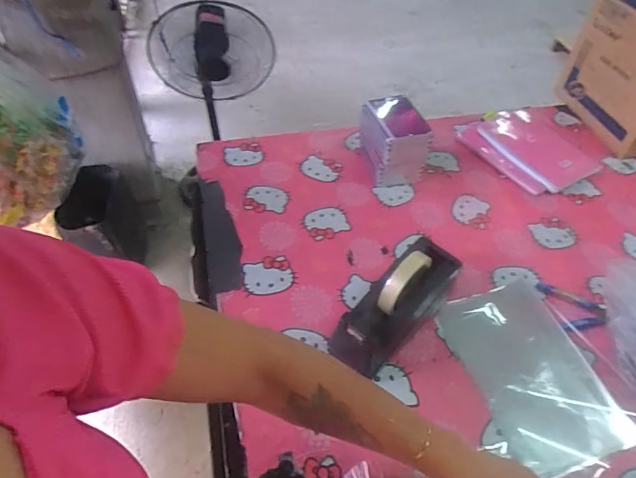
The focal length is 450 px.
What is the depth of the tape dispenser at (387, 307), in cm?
62.5
